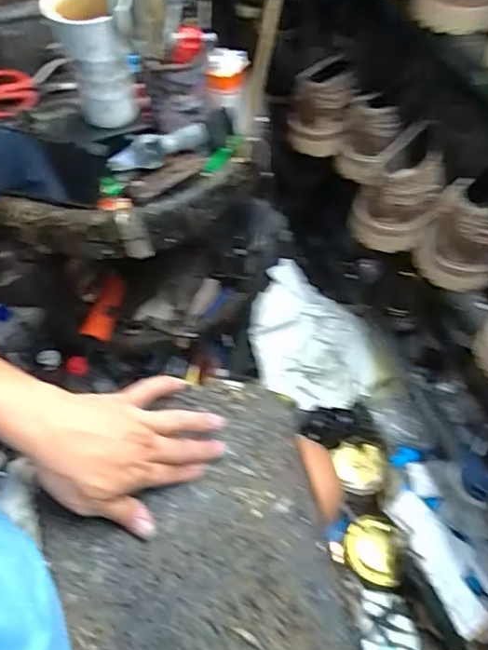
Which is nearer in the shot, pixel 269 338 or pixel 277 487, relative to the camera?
pixel 277 487

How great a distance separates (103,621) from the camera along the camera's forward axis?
0.42m

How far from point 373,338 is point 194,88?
0.51m

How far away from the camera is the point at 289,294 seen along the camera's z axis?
968 millimetres

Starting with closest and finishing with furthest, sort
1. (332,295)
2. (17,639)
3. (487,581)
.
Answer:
(17,639)
(487,581)
(332,295)

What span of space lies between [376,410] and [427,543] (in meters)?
0.21

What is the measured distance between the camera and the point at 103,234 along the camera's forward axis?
65.0 centimetres

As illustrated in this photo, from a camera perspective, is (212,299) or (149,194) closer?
(149,194)

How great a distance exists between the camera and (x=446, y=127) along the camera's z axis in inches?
26.19

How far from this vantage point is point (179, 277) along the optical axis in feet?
2.93

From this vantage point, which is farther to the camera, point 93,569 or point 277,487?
point 277,487

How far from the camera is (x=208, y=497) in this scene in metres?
0.51

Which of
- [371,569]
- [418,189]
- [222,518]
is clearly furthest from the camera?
[371,569]

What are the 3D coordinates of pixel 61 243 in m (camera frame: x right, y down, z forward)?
(-0.227, -0.101, 0.672)

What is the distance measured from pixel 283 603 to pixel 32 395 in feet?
0.90

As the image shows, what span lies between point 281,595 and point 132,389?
0.22 meters

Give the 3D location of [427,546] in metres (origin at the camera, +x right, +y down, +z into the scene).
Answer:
(0.272, 0.328, 0.816)

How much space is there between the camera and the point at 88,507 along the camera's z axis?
1.428 ft

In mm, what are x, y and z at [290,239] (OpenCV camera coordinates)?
(93, -173, 1105)

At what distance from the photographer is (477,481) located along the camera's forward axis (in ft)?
2.16

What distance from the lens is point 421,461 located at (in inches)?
34.65

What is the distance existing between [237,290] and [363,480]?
1.257 ft

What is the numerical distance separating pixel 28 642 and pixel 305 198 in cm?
90.0
